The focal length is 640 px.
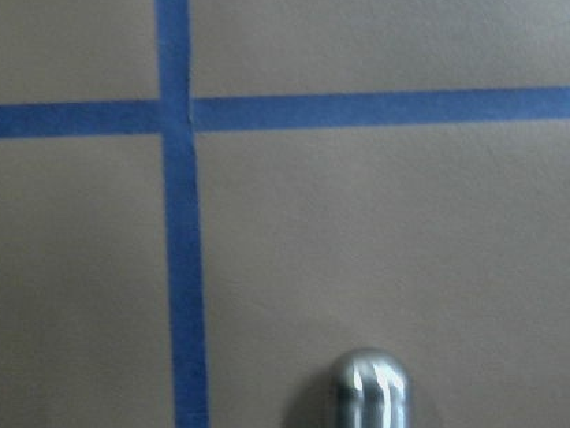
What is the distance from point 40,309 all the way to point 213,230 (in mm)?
53

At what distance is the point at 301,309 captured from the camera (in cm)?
18.3

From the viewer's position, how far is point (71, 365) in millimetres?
181

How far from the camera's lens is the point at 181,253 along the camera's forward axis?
183 millimetres

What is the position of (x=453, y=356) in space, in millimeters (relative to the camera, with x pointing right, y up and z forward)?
(49, -42, 184)

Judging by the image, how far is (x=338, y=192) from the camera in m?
0.185

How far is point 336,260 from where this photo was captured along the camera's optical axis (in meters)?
0.184

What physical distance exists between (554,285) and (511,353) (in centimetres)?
2.4

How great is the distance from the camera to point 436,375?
0.184 m

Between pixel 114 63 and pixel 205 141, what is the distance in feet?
0.112

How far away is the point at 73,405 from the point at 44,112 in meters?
0.083

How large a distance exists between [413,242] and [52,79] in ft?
0.372

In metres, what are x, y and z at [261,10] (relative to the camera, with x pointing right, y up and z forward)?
(-0.007, 0.059, 0.185)

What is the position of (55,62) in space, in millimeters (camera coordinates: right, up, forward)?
(-65, 43, 183)

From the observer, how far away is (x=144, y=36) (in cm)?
18.4

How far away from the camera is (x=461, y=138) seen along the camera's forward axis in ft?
0.612

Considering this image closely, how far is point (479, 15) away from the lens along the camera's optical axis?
0.188m

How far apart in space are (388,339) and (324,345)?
0.019 meters
